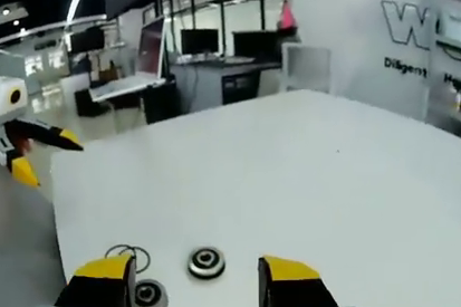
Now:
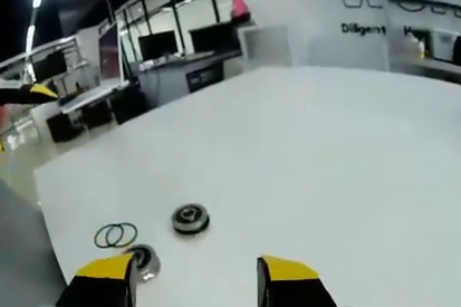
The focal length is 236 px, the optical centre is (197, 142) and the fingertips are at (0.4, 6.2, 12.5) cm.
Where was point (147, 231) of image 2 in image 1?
[160, 264]
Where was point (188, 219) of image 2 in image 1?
[204, 264]
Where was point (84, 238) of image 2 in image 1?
[93, 248]
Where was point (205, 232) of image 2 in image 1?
[220, 278]
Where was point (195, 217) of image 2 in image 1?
[212, 263]
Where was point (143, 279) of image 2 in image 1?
out of view
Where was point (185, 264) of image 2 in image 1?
[196, 305]
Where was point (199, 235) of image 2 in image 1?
[213, 280]
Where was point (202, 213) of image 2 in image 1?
[219, 259]
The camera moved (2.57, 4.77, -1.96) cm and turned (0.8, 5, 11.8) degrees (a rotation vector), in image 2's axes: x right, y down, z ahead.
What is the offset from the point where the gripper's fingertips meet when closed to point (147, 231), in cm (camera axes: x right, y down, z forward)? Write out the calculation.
In image 1: (160, 264)
Lens distortion: too large to triangulate
Estimated depth ≈ 27.5 cm
Right of the camera ≈ -6.1 cm
Down from the camera ≈ 11.0 cm
Offset = (right, down, depth) - fingertips = (-6.1, 11.0, 27.5) - (0.4, 6.2, 12.5) = (-6.5, 4.8, 15.0) cm
Between the fingers? no
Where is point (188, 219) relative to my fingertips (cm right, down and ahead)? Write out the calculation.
In image 1: (204, 264)
Lens distortion: too large to triangulate
Estimated depth ≈ 25.4 cm
Right of the camera ≈ -1.0 cm
Down from the camera ≈ 8.5 cm
Offset = (right, down, depth) - fingertips = (-1.0, 8.5, 25.4) - (0.4, 6.2, 12.5) = (-1.4, 2.3, 12.9) cm
Between the fingers? no
